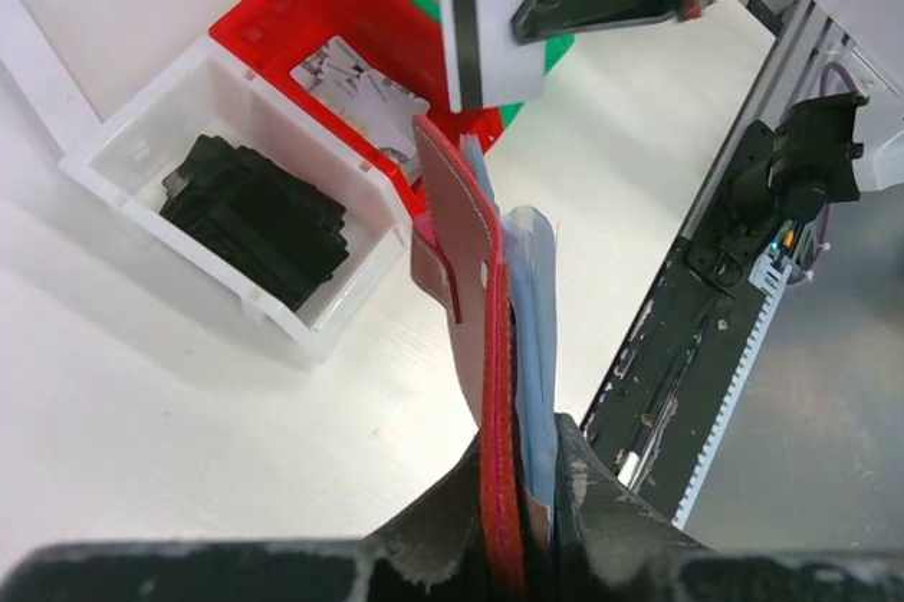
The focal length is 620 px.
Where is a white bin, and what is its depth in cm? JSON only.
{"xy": [204, 99], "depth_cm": 41.4}
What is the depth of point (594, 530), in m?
0.08
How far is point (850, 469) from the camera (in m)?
0.64
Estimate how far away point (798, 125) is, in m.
0.52
